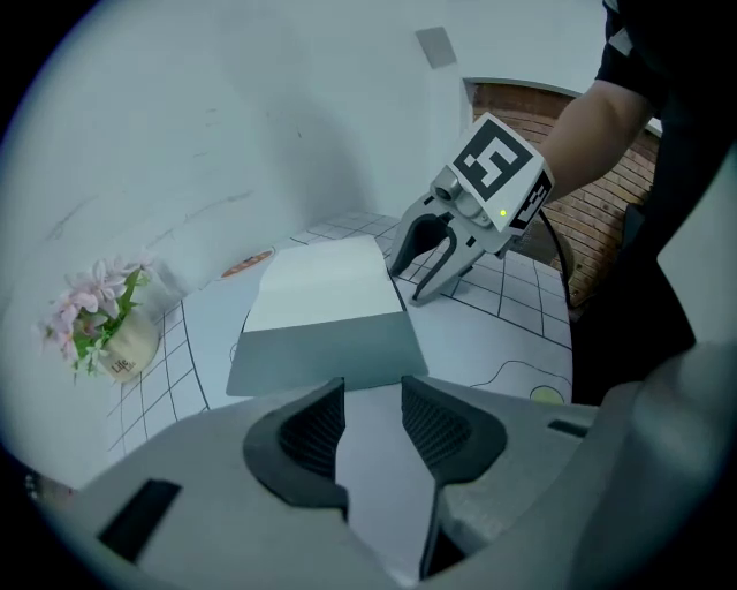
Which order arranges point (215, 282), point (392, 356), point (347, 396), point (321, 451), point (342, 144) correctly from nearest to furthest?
point (321, 451) → point (347, 396) → point (392, 356) → point (215, 282) → point (342, 144)

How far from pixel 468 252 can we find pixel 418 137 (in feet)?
3.023

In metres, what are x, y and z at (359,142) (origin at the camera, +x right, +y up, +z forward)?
(-0.036, 0.516, 0.481)

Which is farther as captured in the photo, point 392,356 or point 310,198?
point 310,198

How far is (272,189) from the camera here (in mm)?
362

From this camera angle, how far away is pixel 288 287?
0.892ft

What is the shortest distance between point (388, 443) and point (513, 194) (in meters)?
0.216

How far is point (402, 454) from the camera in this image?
0.107m

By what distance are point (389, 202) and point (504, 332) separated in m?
0.707

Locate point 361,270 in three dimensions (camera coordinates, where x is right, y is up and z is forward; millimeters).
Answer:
(-16, 39, 289)

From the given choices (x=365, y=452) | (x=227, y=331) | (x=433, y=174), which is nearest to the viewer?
(x=365, y=452)

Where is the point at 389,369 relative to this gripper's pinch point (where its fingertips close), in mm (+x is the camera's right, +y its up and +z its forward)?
(11, -22, 55)

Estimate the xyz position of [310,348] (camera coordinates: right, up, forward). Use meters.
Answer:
(-0.068, -0.063, 0.187)

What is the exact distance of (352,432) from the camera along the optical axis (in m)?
0.122

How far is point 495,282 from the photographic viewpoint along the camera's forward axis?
250mm

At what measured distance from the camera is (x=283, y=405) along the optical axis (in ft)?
0.226

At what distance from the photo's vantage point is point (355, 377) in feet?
0.525

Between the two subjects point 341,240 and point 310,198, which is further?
point 310,198

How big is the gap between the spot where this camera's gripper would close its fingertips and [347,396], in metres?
0.063

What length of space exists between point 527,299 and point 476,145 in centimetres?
23.5

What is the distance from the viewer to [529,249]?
2.721 ft

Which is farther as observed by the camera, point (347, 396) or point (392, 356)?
point (392, 356)

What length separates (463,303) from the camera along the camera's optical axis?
8.79 inches

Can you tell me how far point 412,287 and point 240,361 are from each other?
0.251 meters

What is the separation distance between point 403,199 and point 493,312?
0.765 metres

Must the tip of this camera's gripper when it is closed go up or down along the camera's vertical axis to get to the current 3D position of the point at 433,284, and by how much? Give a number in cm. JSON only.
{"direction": "up", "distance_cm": 6.4}

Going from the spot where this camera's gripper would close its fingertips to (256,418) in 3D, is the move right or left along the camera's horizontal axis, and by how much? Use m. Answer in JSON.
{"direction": "left", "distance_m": 0.054}
